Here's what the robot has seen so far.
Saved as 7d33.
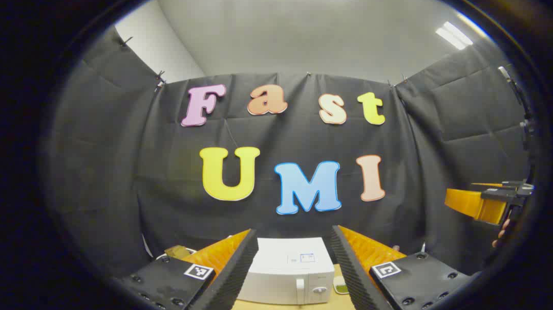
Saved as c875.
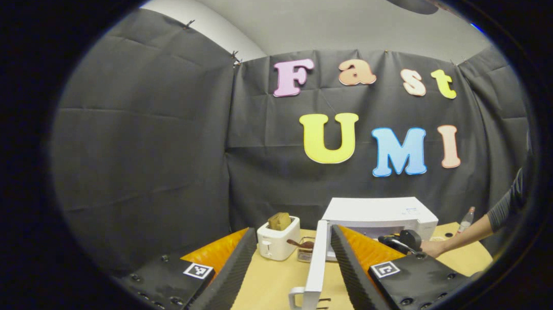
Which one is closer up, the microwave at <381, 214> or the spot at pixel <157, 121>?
the microwave at <381, 214>
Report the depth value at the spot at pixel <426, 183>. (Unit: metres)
0.694 metres
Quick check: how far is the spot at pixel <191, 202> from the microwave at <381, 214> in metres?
0.929 metres
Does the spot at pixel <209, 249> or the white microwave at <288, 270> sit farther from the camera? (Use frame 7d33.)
the white microwave at <288, 270>
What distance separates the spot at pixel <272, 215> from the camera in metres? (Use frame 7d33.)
0.848 metres
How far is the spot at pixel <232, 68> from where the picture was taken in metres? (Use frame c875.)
1.200 metres
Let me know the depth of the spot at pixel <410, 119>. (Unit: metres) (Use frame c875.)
0.773 metres
